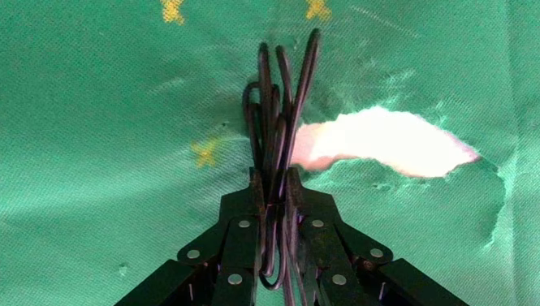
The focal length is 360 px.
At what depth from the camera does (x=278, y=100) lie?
0.159m

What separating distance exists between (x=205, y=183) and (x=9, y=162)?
0.091m

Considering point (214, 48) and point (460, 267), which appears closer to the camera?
point (214, 48)

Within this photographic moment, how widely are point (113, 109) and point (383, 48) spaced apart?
0.434 feet

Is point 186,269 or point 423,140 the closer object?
point 186,269

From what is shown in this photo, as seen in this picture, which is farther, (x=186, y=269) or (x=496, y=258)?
(x=496, y=258)

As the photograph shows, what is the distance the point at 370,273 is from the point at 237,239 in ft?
0.128

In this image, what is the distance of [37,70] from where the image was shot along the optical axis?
15.6cm

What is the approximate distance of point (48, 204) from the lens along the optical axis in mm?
160

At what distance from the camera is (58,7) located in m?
0.155

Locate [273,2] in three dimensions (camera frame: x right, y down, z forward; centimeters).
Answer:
(0.1, -7.0, 16.9)

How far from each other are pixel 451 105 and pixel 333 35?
0.069 metres

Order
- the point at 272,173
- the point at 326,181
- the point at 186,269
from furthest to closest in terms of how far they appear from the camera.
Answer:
the point at 326,181 > the point at 272,173 > the point at 186,269

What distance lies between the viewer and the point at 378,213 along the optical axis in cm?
18.2

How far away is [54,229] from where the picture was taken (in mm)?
161

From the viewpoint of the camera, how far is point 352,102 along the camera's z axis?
0.577 feet

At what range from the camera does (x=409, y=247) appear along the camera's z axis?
0.186 metres

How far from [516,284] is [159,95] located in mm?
214

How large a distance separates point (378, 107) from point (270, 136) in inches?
2.33

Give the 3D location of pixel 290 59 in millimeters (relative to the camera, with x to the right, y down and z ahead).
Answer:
(9, -43, 167)

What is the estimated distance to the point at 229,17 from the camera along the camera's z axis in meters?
0.166

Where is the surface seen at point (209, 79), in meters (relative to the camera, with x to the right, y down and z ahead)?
(-0.029, -0.034, 0.167)

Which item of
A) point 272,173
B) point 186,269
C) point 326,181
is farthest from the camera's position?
point 326,181
